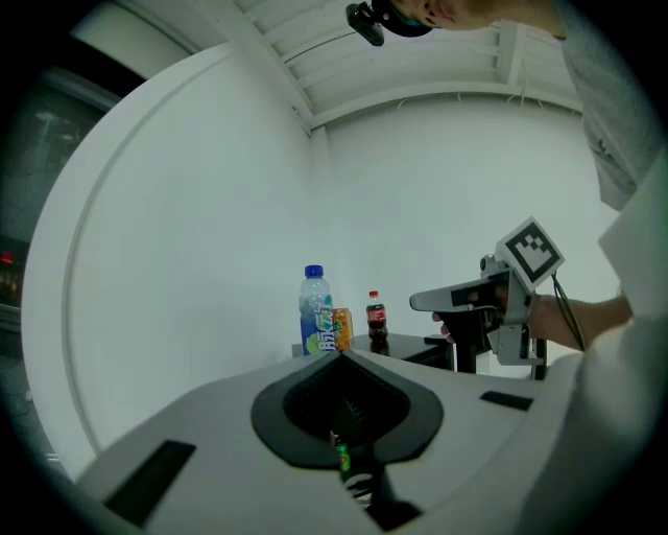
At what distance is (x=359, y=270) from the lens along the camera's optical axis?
0.876 m

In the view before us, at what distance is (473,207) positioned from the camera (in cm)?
70.8

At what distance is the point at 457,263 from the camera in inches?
27.83

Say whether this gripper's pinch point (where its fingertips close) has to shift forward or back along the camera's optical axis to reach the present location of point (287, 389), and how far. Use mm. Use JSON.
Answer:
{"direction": "back", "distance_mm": 54}

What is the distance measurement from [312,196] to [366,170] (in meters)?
0.416

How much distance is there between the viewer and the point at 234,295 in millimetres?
421

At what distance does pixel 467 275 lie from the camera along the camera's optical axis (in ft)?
2.233

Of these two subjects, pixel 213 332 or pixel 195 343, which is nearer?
pixel 195 343

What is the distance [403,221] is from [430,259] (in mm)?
265

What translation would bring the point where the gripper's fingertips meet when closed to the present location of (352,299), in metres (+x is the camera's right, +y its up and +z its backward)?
(0.093, -0.120, -0.751)

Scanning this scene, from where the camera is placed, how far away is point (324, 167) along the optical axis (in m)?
1.054

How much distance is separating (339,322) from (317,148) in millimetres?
1359

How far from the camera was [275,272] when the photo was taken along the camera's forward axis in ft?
1.969

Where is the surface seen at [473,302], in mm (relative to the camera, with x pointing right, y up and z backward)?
(158, -39, -142)

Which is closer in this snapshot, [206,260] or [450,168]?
[206,260]

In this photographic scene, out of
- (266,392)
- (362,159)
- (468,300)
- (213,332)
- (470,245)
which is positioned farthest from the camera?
(362,159)

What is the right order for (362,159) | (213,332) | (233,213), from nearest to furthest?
1. (213,332)
2. (233,213)
3. (362,159)

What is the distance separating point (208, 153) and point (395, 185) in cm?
96.3

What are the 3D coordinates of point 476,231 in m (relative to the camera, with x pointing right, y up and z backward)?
(0.792, 0.205, -0.688)

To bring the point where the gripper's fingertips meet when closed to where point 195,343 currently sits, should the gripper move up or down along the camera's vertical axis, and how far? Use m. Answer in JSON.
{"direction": "down", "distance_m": 0.129}

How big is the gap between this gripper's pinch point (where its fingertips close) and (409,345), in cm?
34.7

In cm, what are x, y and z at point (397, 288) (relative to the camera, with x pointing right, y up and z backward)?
(33.2, -11.0, -79.4)

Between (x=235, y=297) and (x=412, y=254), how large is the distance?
2.707 ft

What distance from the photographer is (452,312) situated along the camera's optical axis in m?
0.158

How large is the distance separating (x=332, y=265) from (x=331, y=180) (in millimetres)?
624

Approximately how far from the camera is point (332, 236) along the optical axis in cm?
92.2
